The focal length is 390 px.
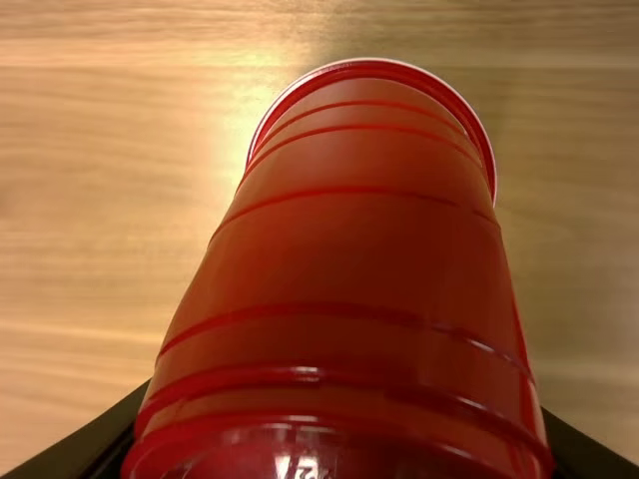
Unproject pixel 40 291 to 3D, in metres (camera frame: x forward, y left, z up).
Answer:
(0.236, 0.173, -0.033)

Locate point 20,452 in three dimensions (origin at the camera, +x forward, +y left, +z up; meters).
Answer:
(0.318, 0.248, -0.177)

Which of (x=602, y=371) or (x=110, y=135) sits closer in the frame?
(x=110, y=135)

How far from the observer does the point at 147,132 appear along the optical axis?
18.3 centimetres

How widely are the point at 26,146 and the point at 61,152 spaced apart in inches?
0.71

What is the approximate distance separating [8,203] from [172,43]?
0.13 metres

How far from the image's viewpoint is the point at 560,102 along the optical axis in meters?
0.16

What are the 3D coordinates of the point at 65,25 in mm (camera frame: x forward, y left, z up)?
(165, 110, 91)

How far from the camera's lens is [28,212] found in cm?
21.0

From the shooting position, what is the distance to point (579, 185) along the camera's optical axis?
0.575ft

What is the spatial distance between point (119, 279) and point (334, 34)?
0.581 ft

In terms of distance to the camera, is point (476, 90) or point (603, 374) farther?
point (603, 374)

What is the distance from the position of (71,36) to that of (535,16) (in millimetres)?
190

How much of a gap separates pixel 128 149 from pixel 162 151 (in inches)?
0.68

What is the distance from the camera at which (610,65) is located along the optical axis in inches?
6.00

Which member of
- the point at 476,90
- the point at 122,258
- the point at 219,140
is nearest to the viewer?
the point at 476,90

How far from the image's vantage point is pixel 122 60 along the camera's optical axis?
0.554ft

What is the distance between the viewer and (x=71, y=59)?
0.17 m

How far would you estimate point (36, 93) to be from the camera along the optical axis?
7.06 inches

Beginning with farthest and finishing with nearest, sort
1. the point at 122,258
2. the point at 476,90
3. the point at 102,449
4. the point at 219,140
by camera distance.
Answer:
1. the point at 122,258
2. the point at 219,140
3. the point at 476,90
4. the point at 102,449

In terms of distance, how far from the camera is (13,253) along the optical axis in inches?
8.84

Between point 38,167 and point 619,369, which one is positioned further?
point 619,369
